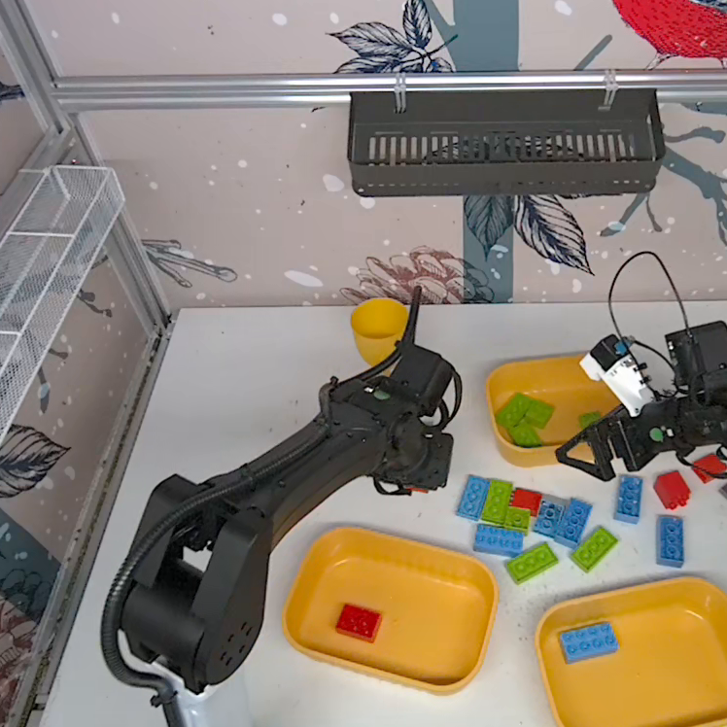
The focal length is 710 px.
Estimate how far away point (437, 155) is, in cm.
109.2
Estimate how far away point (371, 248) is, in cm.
119.8
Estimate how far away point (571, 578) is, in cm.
92.6
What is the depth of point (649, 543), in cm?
96.2
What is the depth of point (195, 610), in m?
0.488
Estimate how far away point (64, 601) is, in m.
0.963
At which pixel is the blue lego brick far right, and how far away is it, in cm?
(670, 528), 95.6 cm
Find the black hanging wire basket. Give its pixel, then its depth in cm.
(418, 144), 110.3 cm
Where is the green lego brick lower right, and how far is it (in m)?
(597, 543), 0.950 m
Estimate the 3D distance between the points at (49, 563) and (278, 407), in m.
0.379
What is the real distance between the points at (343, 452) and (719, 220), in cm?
83.9
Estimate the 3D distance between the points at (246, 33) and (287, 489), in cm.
68.4
